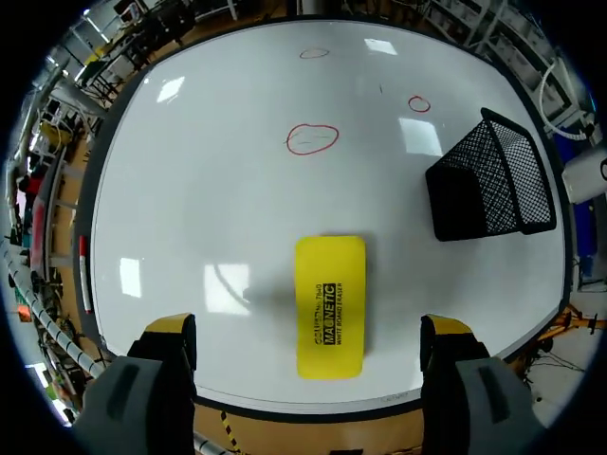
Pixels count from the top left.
Query: How far away from the viewer does point column 210, row 174 sit in m?
Result: 0.176 m
Query: Point column 352, row 269 is how far from the camera in m?
Result: 0.132 m
Query: Say the depth of point column 450, row 151. [m]
Result: 0.120 m
